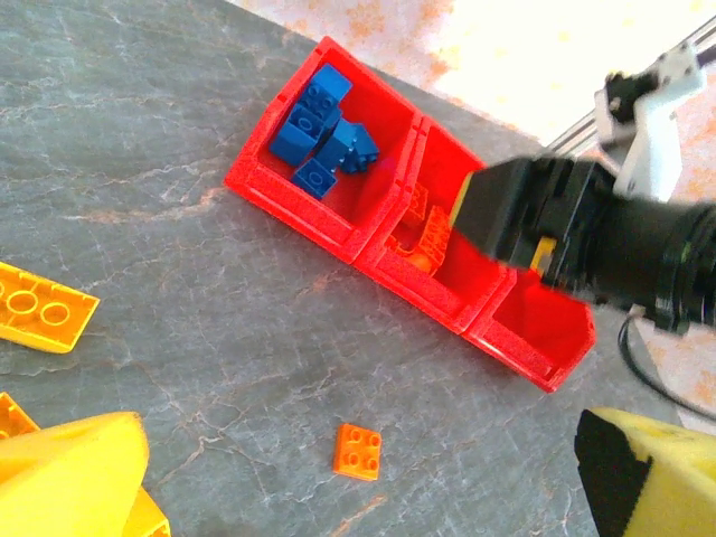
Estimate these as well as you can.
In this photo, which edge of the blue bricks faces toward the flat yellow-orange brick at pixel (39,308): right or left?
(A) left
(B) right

(A) left

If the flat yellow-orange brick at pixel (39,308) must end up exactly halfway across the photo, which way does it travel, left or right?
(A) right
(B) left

(A) right

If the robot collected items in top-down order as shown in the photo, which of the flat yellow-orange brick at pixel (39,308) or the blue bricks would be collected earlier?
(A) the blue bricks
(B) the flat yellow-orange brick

(A) the blue bricks

